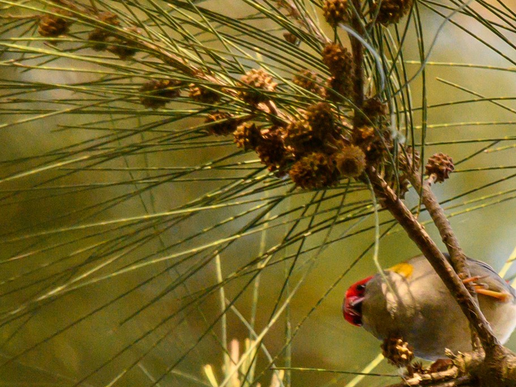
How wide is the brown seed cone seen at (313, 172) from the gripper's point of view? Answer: I'd estimate 1.5 cm.
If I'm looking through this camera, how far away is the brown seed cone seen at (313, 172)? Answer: Around 39.5 cm.
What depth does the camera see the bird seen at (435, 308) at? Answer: Its depth is about 51.0 cm.
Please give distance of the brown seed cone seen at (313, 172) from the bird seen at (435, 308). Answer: approx 14.5 cm
